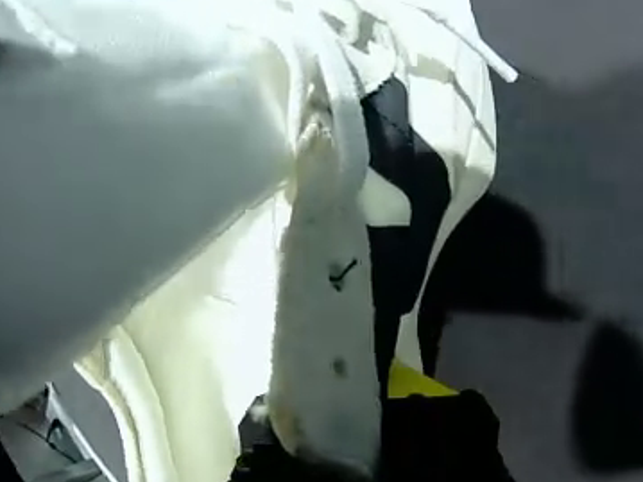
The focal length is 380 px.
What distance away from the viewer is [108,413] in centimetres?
30.0

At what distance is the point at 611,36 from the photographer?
135 mm

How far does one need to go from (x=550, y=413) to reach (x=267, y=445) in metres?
0.163

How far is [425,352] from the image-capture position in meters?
0.184

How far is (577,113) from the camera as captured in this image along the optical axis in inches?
5.81

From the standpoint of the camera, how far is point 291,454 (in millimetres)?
70

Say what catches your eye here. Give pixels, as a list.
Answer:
- shoe (58, 131)

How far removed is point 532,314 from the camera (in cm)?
16.2

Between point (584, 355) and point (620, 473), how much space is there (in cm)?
9.2

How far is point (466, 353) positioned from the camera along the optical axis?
17.6 centimetres

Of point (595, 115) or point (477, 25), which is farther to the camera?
point (477, 25)

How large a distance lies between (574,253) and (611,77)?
0.095 m

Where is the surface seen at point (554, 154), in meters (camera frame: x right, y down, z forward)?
(0.111, -0.041, 0.154)

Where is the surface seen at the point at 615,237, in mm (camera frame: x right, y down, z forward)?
(141, 0, 144)

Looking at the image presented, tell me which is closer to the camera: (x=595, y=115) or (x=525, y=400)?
(x=595, y=115)

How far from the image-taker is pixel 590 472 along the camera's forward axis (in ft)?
0.484

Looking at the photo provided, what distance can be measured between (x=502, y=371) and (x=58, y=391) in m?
0.458
